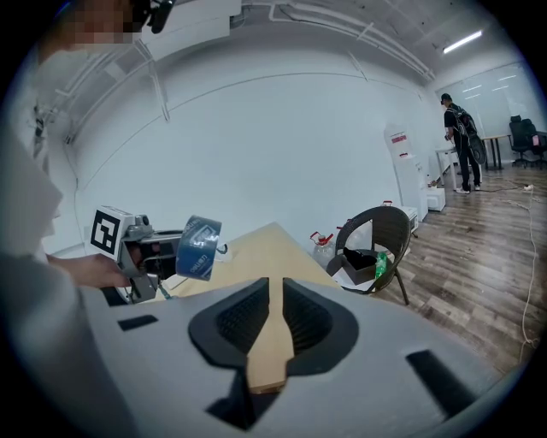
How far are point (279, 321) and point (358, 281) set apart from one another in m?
0.602

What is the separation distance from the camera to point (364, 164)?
4.007 feet

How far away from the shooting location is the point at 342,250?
3.012 feet

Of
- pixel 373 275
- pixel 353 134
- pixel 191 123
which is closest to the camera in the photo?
pixel 373 275

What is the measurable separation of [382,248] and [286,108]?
143.8 centimetres

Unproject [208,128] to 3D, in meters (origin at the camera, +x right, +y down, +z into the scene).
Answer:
(-0.593, -0.769, 0.935)

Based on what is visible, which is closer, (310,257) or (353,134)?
(310,257)

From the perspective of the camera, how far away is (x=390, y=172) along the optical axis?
51.35 inches

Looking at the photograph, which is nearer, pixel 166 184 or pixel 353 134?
pixel 166 184

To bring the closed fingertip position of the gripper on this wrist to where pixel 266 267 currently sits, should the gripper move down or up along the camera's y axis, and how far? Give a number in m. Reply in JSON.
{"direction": "down", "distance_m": 0.140}

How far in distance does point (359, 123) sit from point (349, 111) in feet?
0.608

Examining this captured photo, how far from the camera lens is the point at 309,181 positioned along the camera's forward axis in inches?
44.64

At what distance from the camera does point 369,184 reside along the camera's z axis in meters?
1.256

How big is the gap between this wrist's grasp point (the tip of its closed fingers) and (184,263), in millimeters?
109

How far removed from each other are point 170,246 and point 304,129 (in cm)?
133.5

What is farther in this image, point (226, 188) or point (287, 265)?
point (226, 188)

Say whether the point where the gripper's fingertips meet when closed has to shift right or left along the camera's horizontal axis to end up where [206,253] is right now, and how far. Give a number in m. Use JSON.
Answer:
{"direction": "left", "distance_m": 0.077}

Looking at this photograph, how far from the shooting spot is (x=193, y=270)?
139 mm

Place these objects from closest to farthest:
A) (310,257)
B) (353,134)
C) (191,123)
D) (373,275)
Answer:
(310,257) → (373,275) → (191,123) → (353,134)

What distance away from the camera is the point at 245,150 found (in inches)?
39.87

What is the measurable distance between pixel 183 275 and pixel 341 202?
52.88 inches

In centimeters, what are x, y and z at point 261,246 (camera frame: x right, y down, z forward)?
(-7.7, 16.7, 68.2)

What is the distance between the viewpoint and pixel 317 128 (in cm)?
109.6

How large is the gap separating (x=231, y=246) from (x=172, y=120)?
1.315 metres

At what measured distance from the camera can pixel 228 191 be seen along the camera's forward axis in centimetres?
102.5

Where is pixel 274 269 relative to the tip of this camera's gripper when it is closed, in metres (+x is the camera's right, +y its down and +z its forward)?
(0.005, 0.131, 0.321)

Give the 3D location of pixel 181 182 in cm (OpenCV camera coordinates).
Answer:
(-80.5, -28.6, 94.8)
